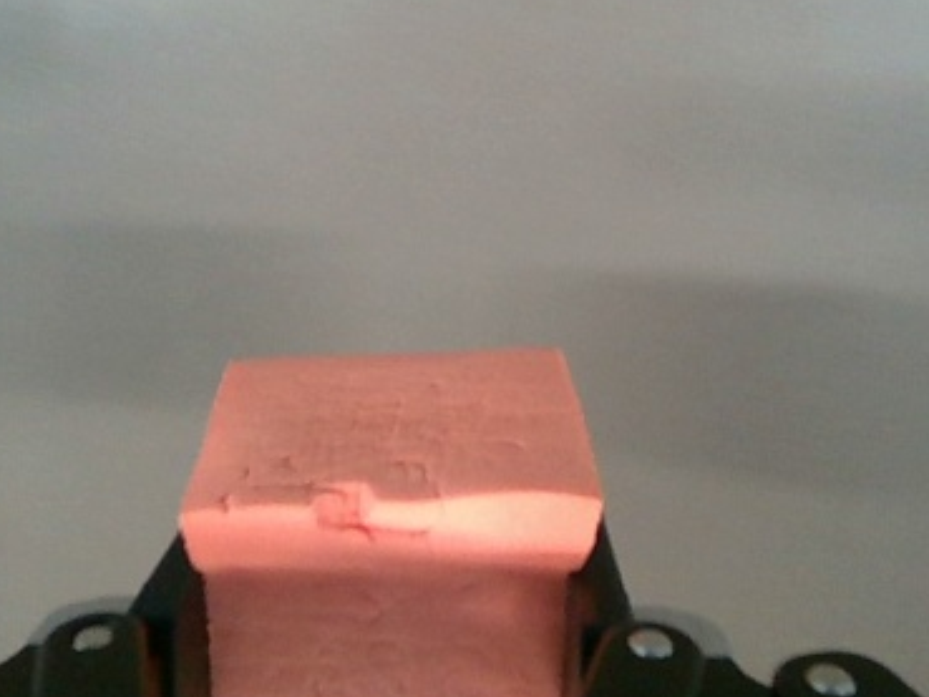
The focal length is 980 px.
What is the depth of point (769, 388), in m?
0.34
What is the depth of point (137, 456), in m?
0.37
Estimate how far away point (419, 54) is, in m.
0.33
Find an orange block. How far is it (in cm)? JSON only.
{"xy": [391, 514], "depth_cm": 13.3}
